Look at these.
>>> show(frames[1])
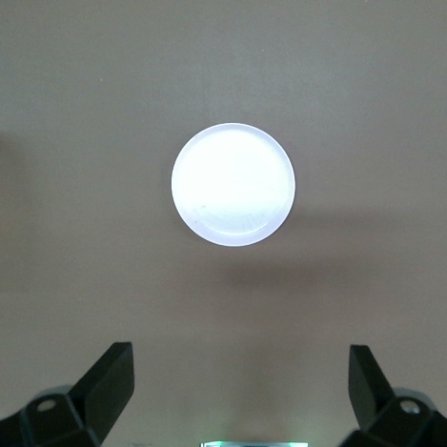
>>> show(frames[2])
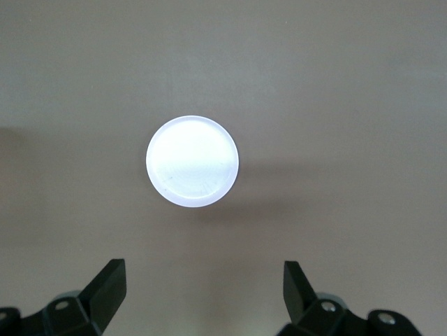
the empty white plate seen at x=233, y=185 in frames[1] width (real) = 7.3 inches
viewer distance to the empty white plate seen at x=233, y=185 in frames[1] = 22.3 inches
